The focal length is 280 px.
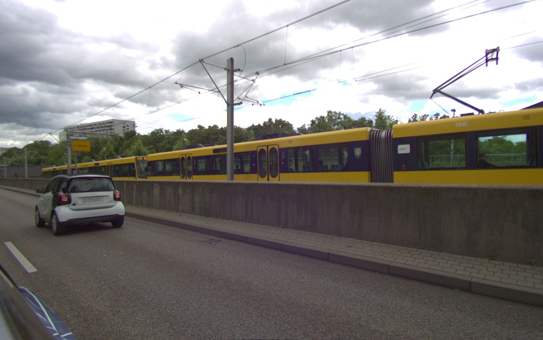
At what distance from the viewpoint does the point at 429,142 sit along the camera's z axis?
31.8 ft

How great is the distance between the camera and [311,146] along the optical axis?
494 inches

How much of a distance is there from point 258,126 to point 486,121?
54.9 meters

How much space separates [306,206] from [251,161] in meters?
12.4

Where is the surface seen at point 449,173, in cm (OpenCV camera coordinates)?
(602, 15, 933)

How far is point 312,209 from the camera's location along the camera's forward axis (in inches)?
241

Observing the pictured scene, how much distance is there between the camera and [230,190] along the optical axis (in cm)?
790

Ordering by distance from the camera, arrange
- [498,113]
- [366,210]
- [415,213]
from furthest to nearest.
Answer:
[498,113] > [366,210] > [415,213]

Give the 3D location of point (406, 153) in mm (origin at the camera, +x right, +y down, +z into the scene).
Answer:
(5104, -566, 10337)

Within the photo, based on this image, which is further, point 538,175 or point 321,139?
point 321,139

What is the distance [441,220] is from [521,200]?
1.04 meters

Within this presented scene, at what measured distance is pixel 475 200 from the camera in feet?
13.9

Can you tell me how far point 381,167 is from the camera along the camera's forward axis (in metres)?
10.7

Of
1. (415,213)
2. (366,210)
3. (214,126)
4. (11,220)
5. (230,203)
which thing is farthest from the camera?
(214,126)

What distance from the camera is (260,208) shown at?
7.10 m

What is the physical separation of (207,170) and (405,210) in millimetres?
14295

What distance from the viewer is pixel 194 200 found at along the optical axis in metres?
9.02

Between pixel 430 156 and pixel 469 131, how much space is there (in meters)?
1.32

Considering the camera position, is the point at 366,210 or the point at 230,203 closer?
the point at 366,210

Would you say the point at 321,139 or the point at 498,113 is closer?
the point at 498,113

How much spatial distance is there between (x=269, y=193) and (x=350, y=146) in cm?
837

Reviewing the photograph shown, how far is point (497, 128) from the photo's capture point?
8523 mm

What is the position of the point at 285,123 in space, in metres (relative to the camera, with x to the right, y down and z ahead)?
(4.01, -9.77, 61.73)
